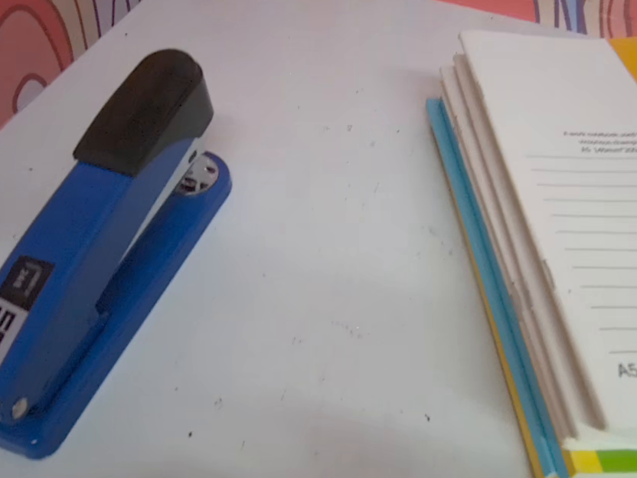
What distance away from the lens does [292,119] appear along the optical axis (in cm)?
30.6

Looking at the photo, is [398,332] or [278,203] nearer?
[398,332]

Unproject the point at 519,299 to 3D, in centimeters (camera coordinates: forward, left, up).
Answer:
(18.9, -7.6, -2.2)

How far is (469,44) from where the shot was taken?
0.878ft

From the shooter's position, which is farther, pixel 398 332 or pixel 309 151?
pixel 309 151

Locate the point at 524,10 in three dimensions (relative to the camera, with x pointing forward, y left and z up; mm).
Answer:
(452, -174, 177)

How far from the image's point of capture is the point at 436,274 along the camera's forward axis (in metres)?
0.232

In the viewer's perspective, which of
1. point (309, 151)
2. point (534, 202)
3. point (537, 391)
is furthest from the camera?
point (309, 151)

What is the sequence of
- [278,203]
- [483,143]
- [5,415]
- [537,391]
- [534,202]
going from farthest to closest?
[278,203] → [483,143] → [534,202] → [537,391] → [5,415]

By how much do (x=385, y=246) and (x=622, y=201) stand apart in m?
0.100

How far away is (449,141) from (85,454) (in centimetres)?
22.3

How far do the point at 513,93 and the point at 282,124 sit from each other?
12.4 cm

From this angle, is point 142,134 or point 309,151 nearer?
point 142,134

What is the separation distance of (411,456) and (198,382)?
3.23 inches

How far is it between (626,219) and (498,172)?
0.053 metres

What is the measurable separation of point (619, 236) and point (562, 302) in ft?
0.157

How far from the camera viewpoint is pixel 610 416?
142mm

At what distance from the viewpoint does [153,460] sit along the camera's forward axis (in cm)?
16.8

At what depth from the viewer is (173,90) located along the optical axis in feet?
0.697

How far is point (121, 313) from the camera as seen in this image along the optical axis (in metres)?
0.198

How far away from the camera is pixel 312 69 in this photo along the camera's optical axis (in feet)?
1.128

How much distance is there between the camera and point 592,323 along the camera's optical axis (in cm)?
16.4

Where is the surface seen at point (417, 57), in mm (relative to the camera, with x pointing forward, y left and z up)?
(365, -68, 113)
